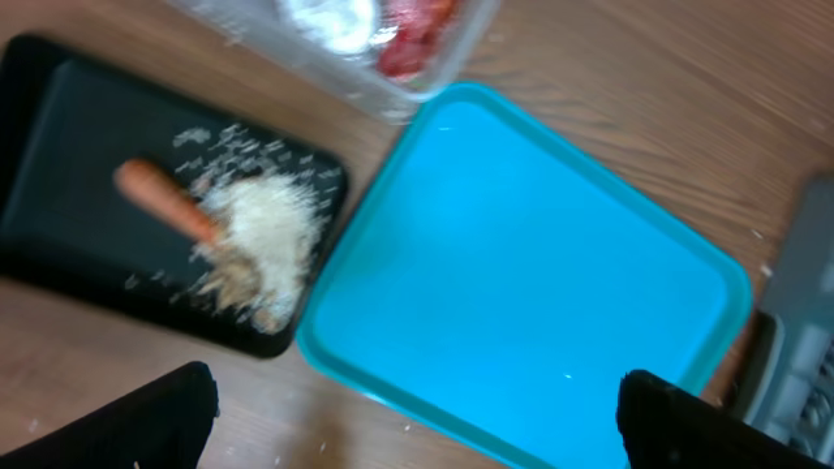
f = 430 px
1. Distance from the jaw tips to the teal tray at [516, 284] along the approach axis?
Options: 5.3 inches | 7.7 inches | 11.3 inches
11.3 inches
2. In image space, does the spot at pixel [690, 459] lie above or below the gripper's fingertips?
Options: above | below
below
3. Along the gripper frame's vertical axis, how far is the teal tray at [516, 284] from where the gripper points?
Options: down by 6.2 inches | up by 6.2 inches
down by 6.2 inches
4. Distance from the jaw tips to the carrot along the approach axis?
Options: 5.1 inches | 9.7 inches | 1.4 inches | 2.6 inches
9.7 inches
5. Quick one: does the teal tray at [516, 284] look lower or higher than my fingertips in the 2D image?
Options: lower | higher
higher
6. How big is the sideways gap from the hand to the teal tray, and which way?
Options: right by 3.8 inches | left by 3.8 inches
right by 3.8 inches
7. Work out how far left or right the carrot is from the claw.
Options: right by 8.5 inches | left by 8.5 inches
left by 8.5 inches
